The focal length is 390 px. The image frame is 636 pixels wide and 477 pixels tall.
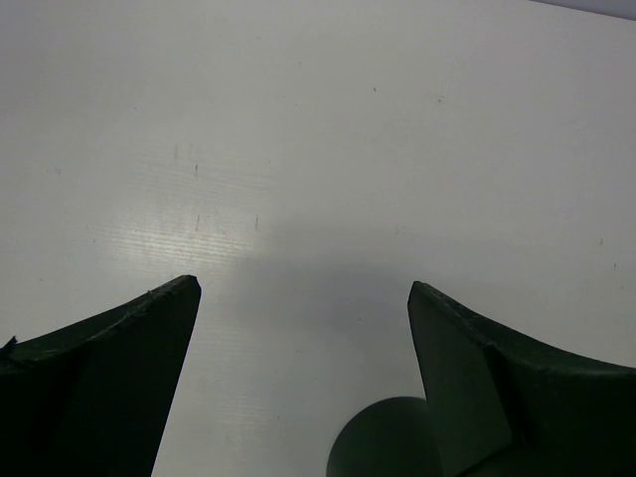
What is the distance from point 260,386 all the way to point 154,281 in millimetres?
163

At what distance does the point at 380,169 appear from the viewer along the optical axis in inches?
17.90

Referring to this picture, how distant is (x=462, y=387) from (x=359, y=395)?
1.245ft

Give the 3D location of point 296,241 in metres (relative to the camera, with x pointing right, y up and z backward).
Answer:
(-0.024, 0.000, -0.441)

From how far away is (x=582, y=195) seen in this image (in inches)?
19.29

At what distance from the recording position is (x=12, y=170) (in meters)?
0.401

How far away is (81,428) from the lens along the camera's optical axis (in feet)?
0.254

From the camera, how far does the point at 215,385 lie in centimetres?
42.6

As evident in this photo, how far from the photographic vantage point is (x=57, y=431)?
7.0 cm

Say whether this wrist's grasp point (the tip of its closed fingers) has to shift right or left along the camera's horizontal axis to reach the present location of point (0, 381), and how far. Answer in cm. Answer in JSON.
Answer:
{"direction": "left", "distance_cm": 4.2}

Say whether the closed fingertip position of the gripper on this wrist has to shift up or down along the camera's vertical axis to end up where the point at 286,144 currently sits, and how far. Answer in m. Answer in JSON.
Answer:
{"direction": "up", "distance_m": 0.127}

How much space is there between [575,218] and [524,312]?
5.42 inches

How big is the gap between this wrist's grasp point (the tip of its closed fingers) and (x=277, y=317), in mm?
298

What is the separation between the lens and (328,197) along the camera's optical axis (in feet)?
1.464

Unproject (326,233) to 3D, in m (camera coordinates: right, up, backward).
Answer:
(0.009, 0.010, -0.446)

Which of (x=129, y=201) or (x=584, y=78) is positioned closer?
(x=129, y=201)

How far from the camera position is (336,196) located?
44.8 cm

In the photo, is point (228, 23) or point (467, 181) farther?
point (467, 181)

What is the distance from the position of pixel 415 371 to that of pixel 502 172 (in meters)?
0.262

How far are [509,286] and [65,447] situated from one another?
0.492m

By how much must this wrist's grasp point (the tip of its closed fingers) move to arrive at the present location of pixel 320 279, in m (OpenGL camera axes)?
(0.009, -0.026, -0.295)

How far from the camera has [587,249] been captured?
49.1 centimetres

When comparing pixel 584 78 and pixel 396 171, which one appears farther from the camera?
pixel 584 78

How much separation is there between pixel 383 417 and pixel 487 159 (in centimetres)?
32.9

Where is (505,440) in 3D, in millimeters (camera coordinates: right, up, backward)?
(36, -38, -74)
